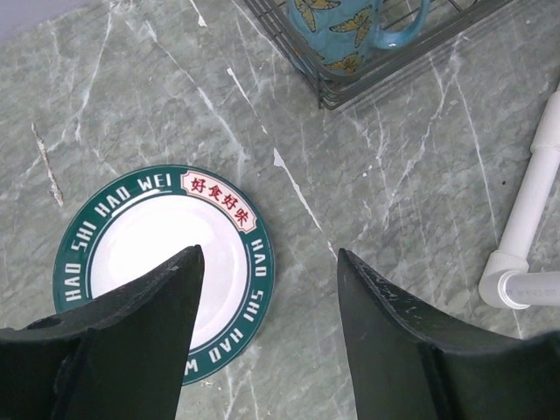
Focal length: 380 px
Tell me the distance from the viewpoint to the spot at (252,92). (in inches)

16.5

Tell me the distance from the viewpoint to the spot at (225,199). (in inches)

14.2

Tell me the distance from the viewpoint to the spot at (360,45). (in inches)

13.9

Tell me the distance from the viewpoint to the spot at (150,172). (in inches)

14.3

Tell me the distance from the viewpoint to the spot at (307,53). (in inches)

13.9

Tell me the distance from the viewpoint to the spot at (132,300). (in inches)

3.6

